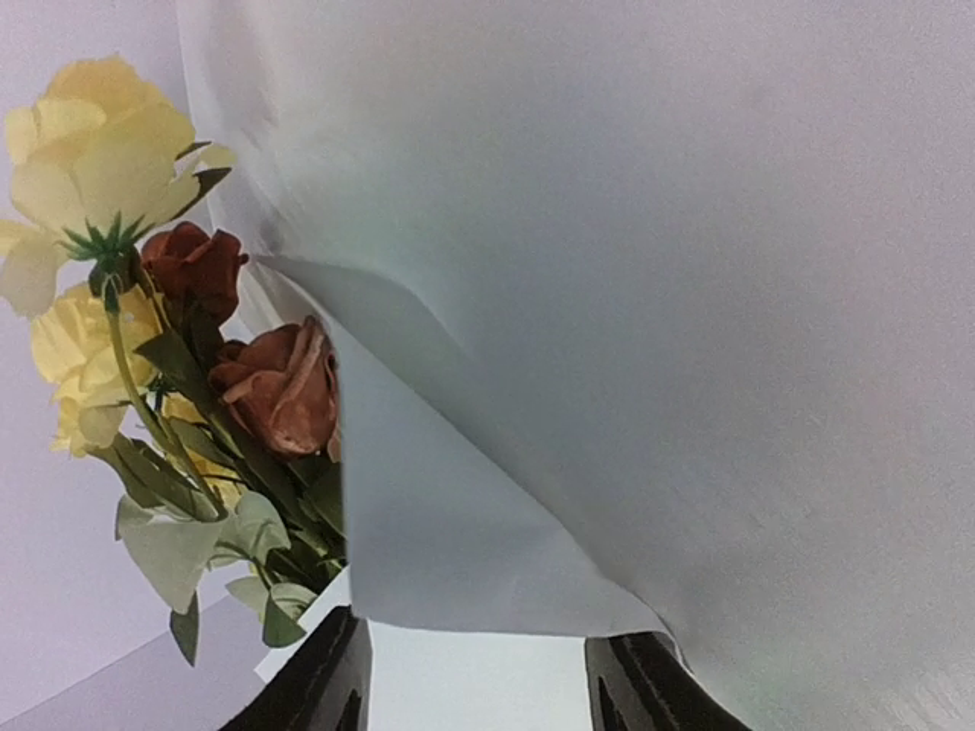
the white paper seen at x=651, y=242 lateral offset	right by 1.7 centimetres
